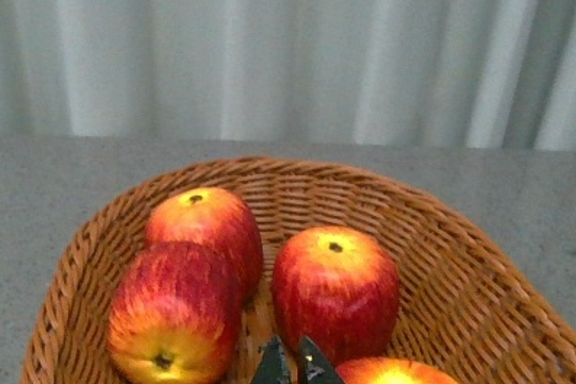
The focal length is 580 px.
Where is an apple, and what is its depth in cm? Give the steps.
Position in the image: (335, 289)
Opposite edges: (273, 296), (399, 296)
Apparent span = 399 - 273 = 126 px
True span ≈ 6.5 cm
Depth = focal length × true span / apparent span = 580 × 6.5 / 126 = 29.9 cm
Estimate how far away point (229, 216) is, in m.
0.328
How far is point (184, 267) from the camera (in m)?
0.278
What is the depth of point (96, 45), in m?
0.587
